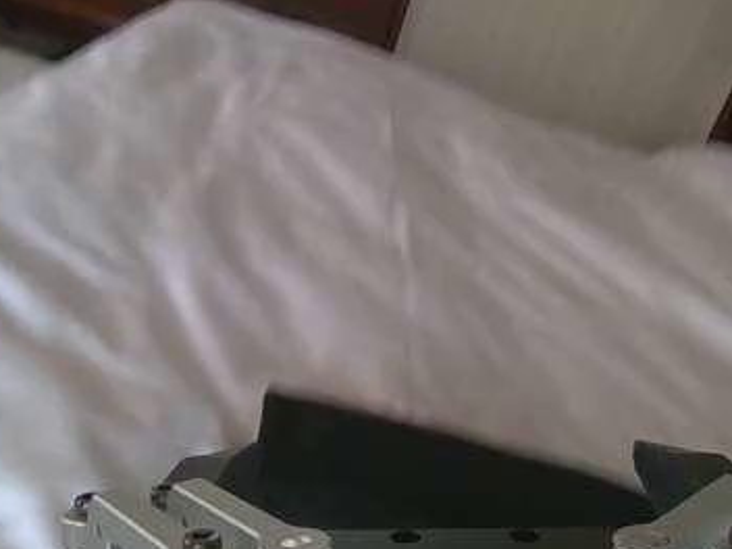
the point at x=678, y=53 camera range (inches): 140.5
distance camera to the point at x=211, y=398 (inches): 18.2
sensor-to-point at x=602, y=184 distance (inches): 49.3
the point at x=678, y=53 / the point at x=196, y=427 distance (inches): 142.7
